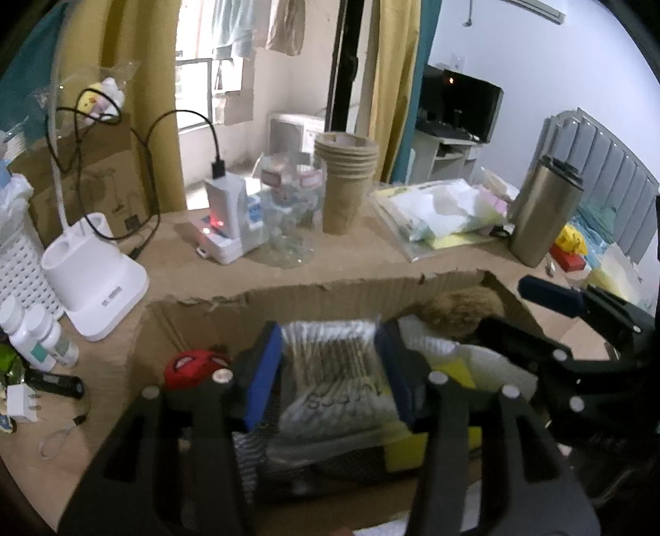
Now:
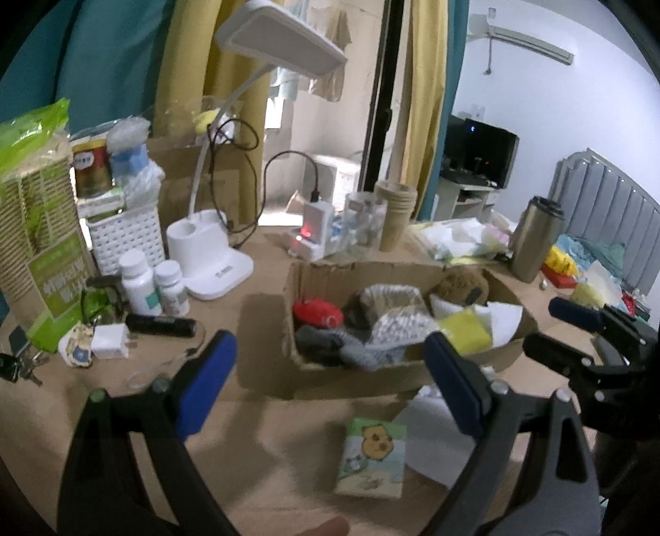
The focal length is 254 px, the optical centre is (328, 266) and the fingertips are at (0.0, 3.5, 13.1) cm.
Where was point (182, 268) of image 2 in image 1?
[66, 303]
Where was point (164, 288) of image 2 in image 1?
[40, 341]
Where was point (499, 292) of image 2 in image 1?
[517, 315]
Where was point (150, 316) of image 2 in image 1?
[43, 371]
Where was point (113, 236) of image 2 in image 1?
out of view
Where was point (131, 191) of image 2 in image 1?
out of view
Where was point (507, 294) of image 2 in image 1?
[525, 318]
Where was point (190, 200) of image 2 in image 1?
[58, 211]
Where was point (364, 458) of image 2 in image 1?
out of view
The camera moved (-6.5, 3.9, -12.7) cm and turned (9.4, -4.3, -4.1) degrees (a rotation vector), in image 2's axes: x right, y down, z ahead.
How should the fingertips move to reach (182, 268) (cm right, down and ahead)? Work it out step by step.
Same point in image 1: (66, 303)
Lens distortion: too large to triangulate
Estimated depth ≈ 28.4 cm
Right of the camera ≈ -18.4 cm
Down from the camera ≈ 0.2 cm
Offset = (right, down, depth) − fingertips = (-18.4, 0.2, 28.4) − (0.0, 3.5, 13.1) = (-18.4, -3.3, 15.3) cm
If I closed now, would that point be between the fingertips? no
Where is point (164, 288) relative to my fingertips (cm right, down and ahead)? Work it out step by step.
Same point in image 1: (40, 341)
Lens distortion: too large to triangulate
Estimated depth ≈ 22.8 cm
Right of the camera ≈ -17.4 cm
Down from the camera ≈ 2.3 cm
Offset = (right, down, depth) − fingertips = (-17.4, 2.3, 22.8) − (0.0, 3.5, 13.1) = (-17.4, -1.2, 9.7) cm
If I closed now, would that point be between the fingertips? no
